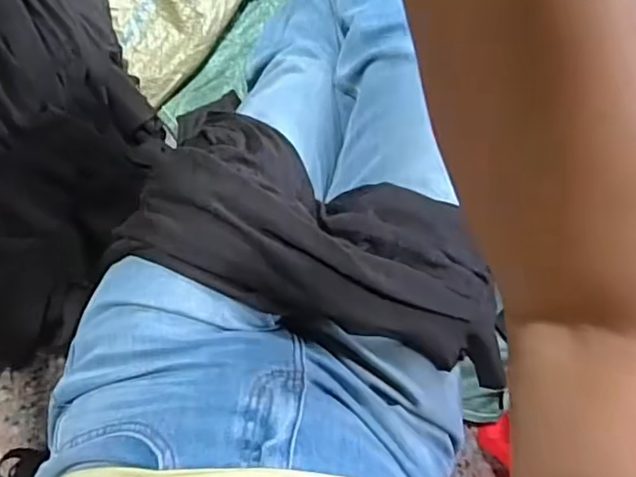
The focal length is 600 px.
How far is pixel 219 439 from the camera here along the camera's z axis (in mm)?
389

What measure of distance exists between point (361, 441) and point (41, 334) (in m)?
0.46

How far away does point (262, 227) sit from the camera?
1.630ft

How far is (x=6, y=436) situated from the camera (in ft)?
2.54

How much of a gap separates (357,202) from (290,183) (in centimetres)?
6.3

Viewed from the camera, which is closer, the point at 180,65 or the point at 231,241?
the point at 231,241

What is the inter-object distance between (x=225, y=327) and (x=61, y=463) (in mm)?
152

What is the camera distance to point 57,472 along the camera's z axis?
0.41m

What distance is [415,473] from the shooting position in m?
0.48

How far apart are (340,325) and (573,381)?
29.5cm

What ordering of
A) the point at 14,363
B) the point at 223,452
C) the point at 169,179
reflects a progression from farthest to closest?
the point at 14,363 → the point at 169,179 → the point at 223,452

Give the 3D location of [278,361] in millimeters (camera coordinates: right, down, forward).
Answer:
(-31, 95, 462)

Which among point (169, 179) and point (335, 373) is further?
point (169, 179)

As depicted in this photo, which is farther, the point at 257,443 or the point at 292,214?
the point at 292,214

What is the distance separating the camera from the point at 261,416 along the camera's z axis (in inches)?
15.96

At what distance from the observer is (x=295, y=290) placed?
496mm

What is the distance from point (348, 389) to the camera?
0.48 meters

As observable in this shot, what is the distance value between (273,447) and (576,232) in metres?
0.26

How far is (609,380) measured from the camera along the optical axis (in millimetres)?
217

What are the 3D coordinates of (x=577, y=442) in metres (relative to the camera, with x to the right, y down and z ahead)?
(0.090, 0.071, 0.215)

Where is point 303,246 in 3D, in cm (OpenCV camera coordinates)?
(-1.2, 0.7, 49.2)

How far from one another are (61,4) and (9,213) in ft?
0.84

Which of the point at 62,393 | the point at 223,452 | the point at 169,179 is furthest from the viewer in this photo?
the point at 169,179
